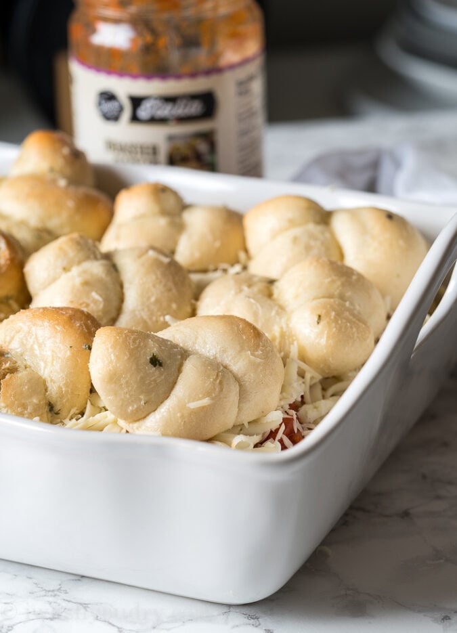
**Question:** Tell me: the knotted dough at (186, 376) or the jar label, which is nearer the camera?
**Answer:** the knotted dough

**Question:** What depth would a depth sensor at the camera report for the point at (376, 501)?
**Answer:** 21.7 inches

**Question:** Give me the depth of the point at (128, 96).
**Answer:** 27.7 inches

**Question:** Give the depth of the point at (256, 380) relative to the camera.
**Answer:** 19.6 inches

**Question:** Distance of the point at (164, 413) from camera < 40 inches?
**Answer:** yes

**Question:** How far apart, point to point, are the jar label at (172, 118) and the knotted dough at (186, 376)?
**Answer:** 9.7 inches

